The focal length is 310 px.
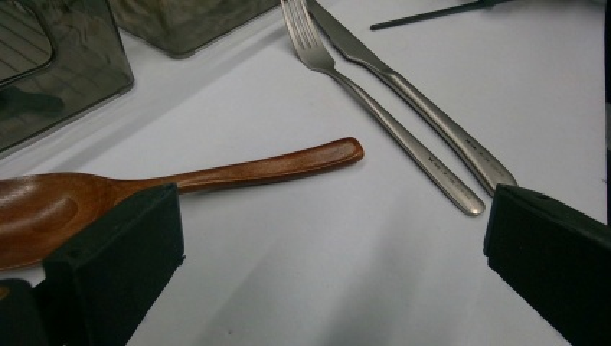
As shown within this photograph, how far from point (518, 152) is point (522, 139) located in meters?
0.01

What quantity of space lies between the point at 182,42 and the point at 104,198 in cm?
12.0

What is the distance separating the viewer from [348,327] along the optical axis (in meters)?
0.12

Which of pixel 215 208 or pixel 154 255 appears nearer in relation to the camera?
pixel 154 255

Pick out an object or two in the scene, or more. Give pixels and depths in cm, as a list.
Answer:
- spoon [216, 173]: 14.8 cm

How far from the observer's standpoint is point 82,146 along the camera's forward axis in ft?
0.52

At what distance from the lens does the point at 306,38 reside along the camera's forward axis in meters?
0.24

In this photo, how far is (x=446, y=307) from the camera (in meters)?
0.13

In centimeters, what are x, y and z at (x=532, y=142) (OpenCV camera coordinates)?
(14.6, -2.0, 20.0)

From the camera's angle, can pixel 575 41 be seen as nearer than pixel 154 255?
No

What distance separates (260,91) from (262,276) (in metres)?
0.12

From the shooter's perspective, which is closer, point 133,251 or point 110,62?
point 133,251

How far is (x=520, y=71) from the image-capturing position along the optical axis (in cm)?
25.1

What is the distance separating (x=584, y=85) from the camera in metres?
0.25

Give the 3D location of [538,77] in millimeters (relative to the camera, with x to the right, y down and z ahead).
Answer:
(186, -77, 248)

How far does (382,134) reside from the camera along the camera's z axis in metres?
0.19

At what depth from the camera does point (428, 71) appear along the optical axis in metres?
0.24

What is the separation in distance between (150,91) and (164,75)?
17 millimetres
